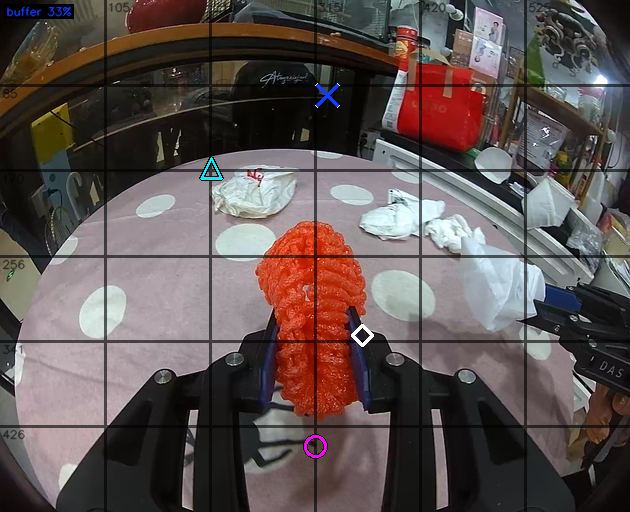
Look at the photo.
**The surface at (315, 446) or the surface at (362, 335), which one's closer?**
The surface at (362, 335).

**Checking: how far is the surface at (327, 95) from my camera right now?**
1.112 m.

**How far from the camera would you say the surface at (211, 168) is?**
0.426 m.

